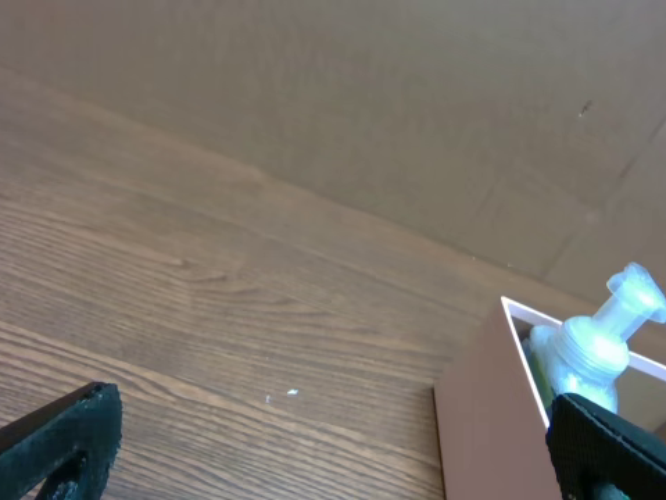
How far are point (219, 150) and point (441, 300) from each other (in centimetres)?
34.1

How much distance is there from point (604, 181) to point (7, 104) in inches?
28.41

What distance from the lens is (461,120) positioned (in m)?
0.559

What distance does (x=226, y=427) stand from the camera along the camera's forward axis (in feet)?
0.896

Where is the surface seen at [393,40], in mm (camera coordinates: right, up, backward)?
(69, 240, -517)

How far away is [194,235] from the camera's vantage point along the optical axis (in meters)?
0.425

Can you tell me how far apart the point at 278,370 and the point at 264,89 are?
0.364 metres

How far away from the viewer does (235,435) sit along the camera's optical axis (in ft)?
0.889

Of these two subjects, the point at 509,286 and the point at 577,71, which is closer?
the point at 577,71

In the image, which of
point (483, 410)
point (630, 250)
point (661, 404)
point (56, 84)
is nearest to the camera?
point (483, 410)

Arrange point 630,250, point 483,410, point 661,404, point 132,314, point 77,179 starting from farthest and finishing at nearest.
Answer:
point 630,250
point 77,179
point 661,404
point 132,314
point 483,410

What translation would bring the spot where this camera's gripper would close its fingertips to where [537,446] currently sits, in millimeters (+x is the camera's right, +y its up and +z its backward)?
(106, -66, -133)

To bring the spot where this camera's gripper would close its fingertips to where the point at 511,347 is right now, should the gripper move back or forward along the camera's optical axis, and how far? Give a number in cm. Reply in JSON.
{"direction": "forward", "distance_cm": 19.5}

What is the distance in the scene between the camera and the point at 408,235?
617 millimetres

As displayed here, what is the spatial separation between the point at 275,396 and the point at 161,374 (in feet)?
0.248

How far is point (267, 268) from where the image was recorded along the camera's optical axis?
1.397ft

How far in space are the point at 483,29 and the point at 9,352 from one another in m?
0.533

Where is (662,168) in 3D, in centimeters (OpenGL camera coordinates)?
(42.7, 10.5, -57.8)

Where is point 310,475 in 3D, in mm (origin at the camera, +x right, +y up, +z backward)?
(-14, -135, -269)

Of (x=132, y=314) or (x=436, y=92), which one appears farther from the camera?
(x=436, y=92)

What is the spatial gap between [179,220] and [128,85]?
0.239 metres

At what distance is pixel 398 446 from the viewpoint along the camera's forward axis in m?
0.313

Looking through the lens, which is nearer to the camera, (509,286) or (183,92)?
(183,92)

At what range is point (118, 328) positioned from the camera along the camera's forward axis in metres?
0.301

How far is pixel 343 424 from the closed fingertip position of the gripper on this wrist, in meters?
0.232

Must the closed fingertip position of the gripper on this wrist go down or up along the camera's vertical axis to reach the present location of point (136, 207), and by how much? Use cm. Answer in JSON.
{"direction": "up", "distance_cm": 7.4}

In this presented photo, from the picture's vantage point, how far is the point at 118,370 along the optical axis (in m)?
0.275
